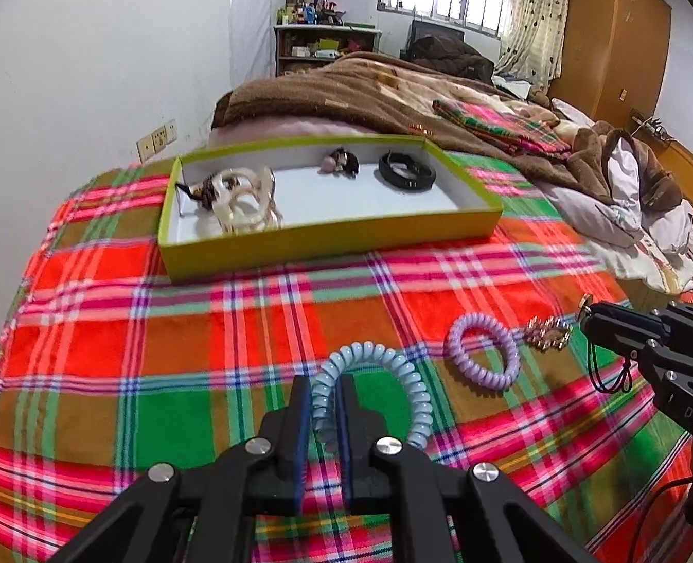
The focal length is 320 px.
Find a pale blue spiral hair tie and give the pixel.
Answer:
(415, 390)

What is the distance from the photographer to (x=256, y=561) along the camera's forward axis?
0.092m

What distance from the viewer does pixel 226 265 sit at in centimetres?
20.0

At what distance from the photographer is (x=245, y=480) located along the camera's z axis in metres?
0.061

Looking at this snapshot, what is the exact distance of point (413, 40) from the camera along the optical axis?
1841mm

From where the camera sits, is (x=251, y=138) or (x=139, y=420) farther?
(x=251, y=138)

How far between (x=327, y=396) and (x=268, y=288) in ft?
0.319

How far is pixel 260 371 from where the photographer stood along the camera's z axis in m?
0.158

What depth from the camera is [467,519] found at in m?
0.056

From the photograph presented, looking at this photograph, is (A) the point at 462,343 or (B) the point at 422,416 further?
(A) the point at 462,343

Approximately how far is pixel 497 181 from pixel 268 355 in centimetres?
36.4

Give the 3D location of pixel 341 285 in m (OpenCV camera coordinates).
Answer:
(-0.003, 0.003, 0.208)

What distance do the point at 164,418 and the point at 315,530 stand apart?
0.093 metres

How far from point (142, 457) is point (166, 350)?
64 mm

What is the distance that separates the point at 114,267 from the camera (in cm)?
19.4

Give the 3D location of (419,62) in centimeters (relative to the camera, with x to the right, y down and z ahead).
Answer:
(52.5, -150.7, 176.2)

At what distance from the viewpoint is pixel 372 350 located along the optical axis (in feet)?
0.448

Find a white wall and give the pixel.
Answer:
(42, 128)

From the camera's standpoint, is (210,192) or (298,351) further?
(210,192)
